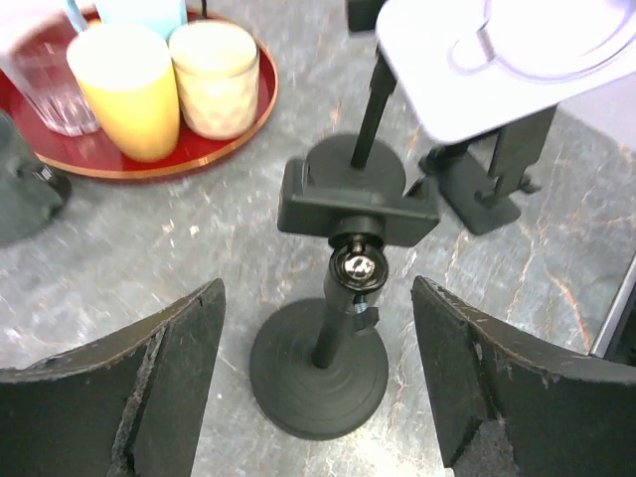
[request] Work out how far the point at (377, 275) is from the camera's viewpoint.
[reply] Maybe 0.170 metres.
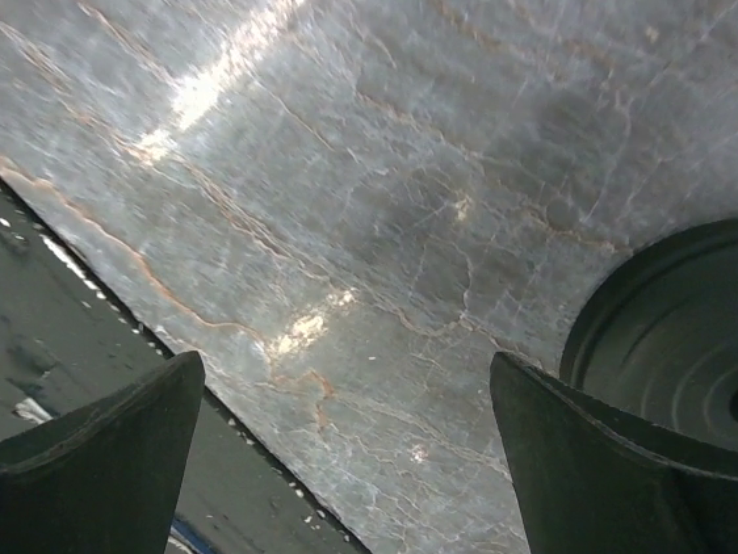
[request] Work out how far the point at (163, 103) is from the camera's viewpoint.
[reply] Maybe 0.171 metres.
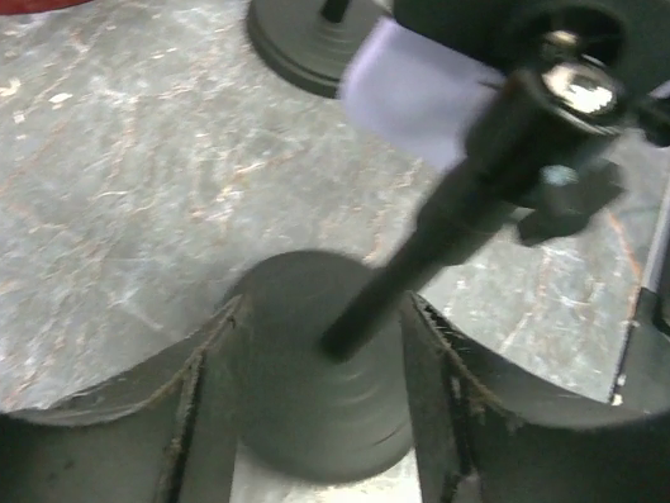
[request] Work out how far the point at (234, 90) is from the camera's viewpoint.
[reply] Maybe 0.306 metres.
